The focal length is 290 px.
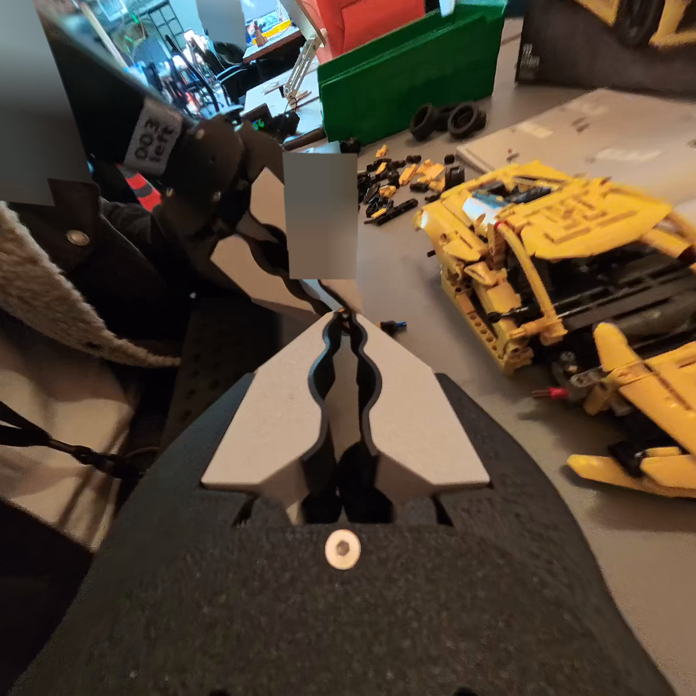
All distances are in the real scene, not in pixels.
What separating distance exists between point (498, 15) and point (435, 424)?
0.622m

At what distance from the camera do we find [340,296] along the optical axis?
156 mm

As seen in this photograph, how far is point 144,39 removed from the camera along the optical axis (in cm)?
394.4

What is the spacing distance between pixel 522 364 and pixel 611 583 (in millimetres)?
107

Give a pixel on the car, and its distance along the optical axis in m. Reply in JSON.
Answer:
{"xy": [557, 286], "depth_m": 0.177}

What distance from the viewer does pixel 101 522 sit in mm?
239

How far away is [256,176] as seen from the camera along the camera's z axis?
0.170m

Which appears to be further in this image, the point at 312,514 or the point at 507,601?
the point at 312,514

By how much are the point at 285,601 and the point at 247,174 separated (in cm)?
19.7

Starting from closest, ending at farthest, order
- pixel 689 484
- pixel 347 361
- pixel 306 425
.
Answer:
pixel 306 425, pixel 689 484, pixel 347 361

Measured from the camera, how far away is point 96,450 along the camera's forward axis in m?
0.252

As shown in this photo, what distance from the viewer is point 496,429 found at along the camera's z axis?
7.6cm

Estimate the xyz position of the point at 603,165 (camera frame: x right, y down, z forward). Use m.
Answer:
(0.239, -0.171, 0.274)

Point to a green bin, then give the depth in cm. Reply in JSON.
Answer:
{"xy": [406, 75], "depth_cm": 45.0}

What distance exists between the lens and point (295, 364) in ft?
0.327

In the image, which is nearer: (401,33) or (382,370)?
(382,370)

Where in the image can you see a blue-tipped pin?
(393, 326)

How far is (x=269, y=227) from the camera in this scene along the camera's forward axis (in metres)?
0.167

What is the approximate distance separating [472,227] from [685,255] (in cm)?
11.7

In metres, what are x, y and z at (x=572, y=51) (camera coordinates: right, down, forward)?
(0.300, -0.396, 0.389)
